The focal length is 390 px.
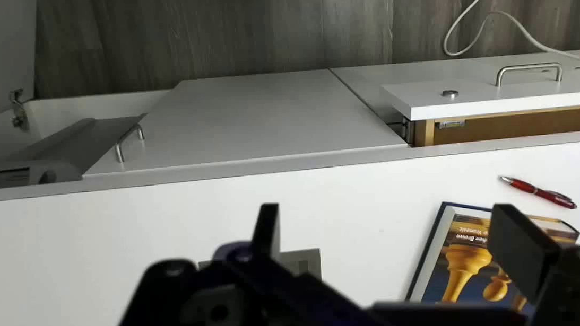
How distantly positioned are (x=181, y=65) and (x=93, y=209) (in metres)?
0.964

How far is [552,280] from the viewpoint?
92mm

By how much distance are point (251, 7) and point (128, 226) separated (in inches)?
39.61

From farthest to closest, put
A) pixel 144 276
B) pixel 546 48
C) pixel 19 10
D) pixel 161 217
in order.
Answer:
pixel 546 48
pixel 19 10
pixel 161 217
pixel 144 276

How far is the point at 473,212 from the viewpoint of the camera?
0.525 m

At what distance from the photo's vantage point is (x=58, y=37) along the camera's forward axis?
131.7 cm

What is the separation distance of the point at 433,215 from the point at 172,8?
1.116 meters

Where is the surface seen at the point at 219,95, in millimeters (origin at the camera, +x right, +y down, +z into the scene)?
(-176, -170, 1002)

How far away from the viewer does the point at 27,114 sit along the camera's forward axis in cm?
122.6

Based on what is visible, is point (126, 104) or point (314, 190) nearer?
point (314, 190)

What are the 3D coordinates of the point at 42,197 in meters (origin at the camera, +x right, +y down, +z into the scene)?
(-0.297, 0.042, 0.484)

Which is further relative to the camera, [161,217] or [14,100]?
[14,100]

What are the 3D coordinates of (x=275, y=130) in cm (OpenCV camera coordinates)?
(-2.4, -5.5, 67.3)

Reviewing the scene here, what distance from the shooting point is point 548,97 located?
22.84 inches

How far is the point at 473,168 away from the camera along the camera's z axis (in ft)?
1.698

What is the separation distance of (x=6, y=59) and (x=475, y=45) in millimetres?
1482

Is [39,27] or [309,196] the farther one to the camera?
[39,27]

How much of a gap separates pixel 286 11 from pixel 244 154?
90.1cm

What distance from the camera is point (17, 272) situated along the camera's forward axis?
516 mm

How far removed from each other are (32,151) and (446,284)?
91.5 centimetres

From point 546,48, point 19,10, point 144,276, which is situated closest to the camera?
point 144,276

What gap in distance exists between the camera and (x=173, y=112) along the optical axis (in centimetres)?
85.1

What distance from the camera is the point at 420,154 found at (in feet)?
1.706
